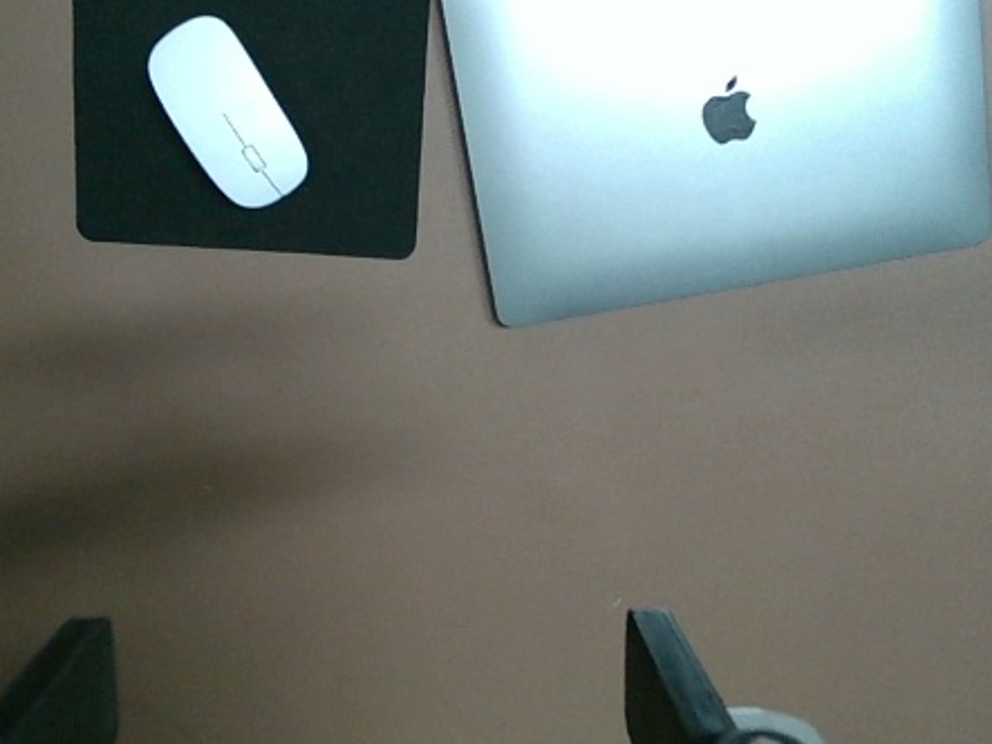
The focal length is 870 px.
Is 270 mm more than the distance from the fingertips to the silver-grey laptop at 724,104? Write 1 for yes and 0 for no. 0
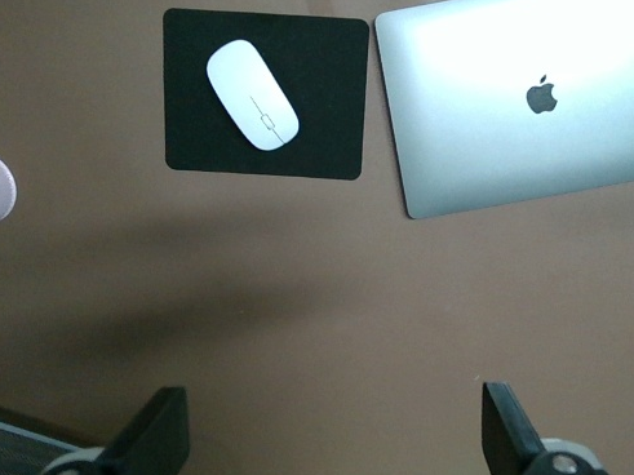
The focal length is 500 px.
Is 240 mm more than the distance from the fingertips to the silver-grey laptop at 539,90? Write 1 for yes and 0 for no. 0
